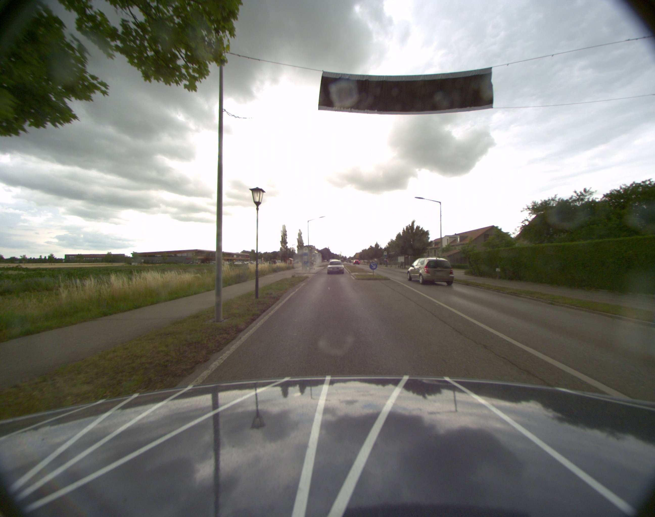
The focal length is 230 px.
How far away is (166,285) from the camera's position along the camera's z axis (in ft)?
34.4

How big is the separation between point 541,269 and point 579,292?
209 centimetres

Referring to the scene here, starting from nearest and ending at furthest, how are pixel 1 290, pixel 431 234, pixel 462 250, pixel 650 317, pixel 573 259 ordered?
pixel 650 317 < pixel 573 259 < pixel 1 290 < pixel 431 234 < pixel 462 250

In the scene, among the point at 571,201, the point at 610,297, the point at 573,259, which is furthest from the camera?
the point at 571,201

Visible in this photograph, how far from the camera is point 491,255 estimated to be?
15855 mm

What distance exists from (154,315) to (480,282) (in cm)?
1706

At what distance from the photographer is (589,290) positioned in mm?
9914

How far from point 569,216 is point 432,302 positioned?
17.1 meters

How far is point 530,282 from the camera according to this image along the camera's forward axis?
13.0 m

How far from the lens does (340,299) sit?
9277mm

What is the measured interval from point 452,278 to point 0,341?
14990 millimetres

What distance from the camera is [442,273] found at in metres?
11.8

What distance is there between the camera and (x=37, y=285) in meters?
14.5

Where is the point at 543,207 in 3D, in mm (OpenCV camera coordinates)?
(16689, -4156, 17845)

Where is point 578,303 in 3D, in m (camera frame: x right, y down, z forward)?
(8.41, 1.43, 7.74)

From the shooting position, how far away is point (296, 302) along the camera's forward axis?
29.4ft

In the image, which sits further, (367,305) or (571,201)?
(571,201)

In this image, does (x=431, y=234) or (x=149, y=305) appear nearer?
(x=149, y=305)

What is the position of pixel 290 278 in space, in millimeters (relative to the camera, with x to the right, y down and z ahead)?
(-3165, 1488, 19314)

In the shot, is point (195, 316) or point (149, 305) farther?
point (149, 305)

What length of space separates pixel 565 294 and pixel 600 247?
85.7 inches

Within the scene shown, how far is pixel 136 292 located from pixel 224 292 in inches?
165

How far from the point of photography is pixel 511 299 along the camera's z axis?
9.28 m
